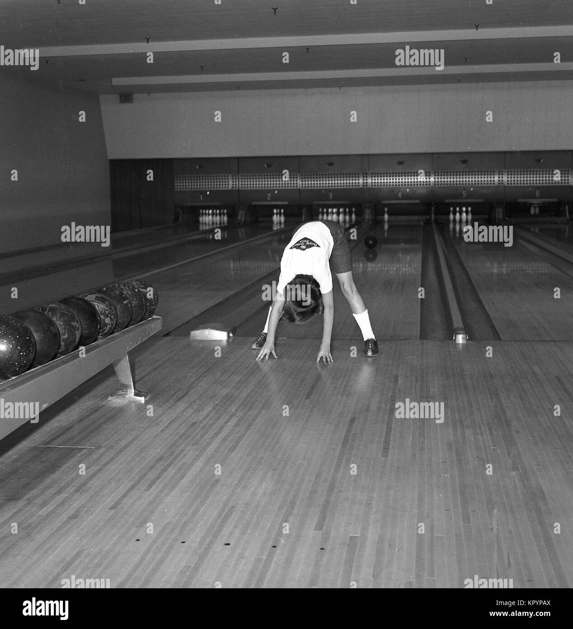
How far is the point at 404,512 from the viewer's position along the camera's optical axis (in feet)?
7.38

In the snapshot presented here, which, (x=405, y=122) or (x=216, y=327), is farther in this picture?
(x=405, y=122)

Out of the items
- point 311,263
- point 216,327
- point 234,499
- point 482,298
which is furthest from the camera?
point 482,298

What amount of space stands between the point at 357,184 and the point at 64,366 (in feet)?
38.9

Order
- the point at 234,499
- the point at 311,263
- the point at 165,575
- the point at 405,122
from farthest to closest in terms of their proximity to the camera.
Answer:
the point at 405,122 > the point at 311,263 > the point at 234,499 > the point at 165,575

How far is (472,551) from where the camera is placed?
1981 millimetres

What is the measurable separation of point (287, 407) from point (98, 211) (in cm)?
1159

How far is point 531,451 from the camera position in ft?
9.04

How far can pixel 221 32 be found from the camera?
8.30m

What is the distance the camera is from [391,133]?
13383 millimetres

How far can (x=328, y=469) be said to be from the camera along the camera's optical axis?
8.59 feet

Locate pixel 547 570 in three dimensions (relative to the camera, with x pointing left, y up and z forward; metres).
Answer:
(-0.68, -0.66, 1.88)

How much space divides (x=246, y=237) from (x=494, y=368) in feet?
27.0

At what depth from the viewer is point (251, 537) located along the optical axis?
6.88 feet

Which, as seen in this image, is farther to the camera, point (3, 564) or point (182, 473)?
point (182, 473)

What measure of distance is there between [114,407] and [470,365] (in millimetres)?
1967

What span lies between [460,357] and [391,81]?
28.7ft

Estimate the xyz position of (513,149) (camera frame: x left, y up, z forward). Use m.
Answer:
(-4.11, 2.99, 13.14)

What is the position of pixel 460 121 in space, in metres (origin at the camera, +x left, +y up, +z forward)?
(-3.12, 3.46, 13.07)

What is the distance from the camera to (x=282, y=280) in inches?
156

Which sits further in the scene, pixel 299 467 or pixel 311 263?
pixel 311 263

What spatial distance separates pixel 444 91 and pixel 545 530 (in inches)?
464

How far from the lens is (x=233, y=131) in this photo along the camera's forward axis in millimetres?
13812
